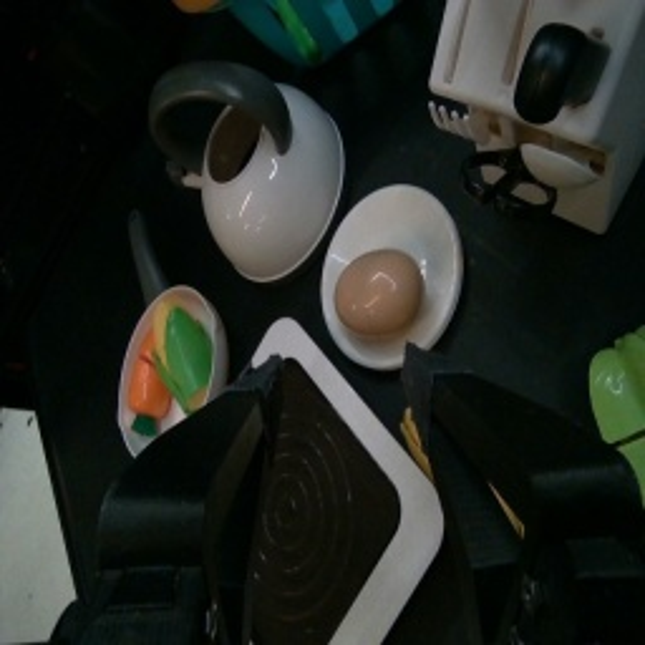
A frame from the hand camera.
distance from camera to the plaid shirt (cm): Not in the image.
